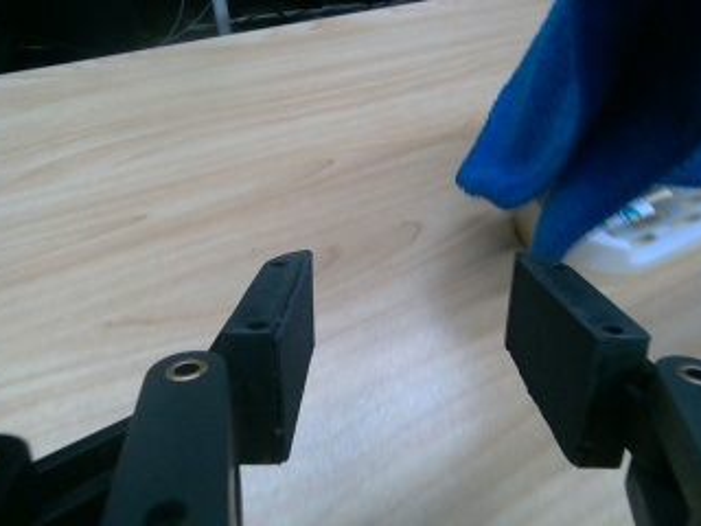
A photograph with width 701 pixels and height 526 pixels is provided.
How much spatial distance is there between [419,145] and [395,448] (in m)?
0.172

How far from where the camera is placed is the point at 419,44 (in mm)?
354

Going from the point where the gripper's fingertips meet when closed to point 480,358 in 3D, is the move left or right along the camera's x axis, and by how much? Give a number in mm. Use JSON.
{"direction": "right", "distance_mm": 37}

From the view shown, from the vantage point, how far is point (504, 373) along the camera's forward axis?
0.177 meters

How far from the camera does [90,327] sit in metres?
0.191

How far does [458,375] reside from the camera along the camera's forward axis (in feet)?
0.580

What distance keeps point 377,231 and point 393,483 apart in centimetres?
11.4

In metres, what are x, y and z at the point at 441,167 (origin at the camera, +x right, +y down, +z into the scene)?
(0.050, -0.052, 0.258)

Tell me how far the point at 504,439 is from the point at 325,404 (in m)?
0.063

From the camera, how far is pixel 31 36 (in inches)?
59.17

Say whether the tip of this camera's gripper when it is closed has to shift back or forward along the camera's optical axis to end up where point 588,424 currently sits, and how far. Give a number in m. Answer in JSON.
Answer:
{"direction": "back", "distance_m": 0.039}

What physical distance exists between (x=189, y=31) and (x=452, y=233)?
1815 millimetres

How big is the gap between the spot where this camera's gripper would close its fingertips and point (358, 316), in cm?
8.3

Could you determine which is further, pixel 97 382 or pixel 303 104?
pixel 303 104

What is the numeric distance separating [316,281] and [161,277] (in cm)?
6.7

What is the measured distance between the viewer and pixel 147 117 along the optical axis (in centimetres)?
28.9

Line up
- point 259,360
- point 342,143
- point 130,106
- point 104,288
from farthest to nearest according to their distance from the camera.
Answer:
point 130,106 → point 342,143 → point 104,288 → point 259,360

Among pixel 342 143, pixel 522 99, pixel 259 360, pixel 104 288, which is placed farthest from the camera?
pixel 342 143

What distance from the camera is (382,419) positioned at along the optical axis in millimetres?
166

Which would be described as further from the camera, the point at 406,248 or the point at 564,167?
the point at 406,248

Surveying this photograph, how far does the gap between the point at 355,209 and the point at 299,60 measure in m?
0.159

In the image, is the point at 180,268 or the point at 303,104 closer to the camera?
the point at 180,268

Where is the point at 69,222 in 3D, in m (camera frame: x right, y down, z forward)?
(-0.134, -0.019, 0.229)

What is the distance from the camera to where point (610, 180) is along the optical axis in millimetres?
159

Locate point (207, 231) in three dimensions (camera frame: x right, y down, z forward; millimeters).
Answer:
(-67, -15, 226)

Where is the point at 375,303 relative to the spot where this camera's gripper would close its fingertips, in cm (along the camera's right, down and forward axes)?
(-0.3, 0.9, 8.6)

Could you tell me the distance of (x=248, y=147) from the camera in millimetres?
269
